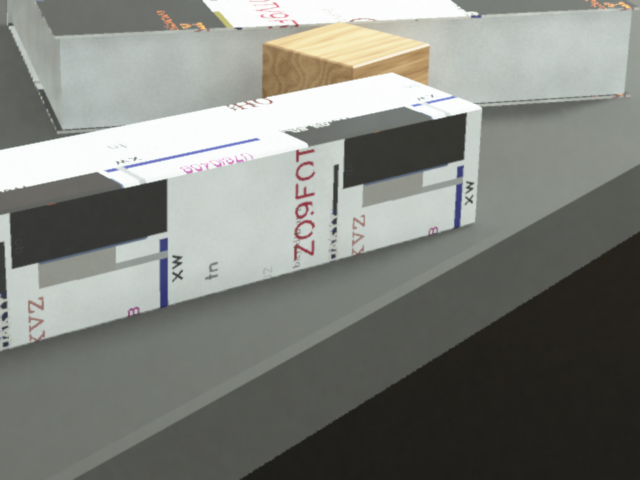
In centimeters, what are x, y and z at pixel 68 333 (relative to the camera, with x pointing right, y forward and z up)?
(-6.5, 45.1, -2.4)

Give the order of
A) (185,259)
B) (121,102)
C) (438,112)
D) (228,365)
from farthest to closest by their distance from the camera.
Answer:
(121,102) → (438,112) → (185,259) → (228,365)

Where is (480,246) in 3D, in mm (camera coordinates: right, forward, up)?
(47, 516, -2)

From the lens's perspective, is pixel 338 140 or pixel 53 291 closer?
pixel 53 291

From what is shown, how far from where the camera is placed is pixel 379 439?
1486 millimetres

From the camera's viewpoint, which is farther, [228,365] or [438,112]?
[438,112]

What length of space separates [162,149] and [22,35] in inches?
9.60

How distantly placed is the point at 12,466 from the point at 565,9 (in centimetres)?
32.6

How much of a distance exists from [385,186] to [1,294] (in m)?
0.123

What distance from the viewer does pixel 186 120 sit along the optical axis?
496 mm

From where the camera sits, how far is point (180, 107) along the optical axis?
2.002 feet

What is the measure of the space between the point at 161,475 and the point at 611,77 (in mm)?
305

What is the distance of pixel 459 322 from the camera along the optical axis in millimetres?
515

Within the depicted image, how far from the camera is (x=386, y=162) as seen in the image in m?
0.500

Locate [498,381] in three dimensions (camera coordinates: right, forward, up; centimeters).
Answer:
(14.2, 139.3, -11.3)

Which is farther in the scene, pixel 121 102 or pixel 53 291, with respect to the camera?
pixel 121 102

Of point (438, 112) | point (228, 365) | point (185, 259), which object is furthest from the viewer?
point (438, 112)

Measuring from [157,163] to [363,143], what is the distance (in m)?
0.063

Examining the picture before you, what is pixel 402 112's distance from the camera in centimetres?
50.8

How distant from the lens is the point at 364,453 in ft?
4.926

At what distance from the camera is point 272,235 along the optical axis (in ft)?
1.582

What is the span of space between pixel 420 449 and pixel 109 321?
3.365 ft

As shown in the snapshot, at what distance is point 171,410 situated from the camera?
413 millimetres
